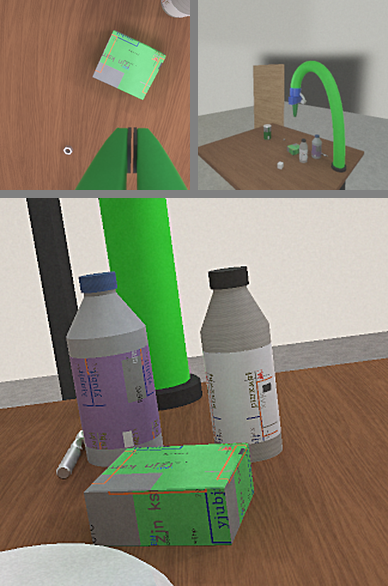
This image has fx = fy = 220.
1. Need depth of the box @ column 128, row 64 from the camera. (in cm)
Around 32.7 cm.
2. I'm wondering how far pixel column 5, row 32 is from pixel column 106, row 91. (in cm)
Around 21.9 cm.
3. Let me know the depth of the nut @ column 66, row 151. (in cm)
Around 43.1 cm.
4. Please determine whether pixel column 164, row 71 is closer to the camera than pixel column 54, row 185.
Yes.
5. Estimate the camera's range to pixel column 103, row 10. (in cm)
Around 34.4 cm.
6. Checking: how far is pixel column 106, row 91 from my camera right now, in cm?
Around 38.4 cm.
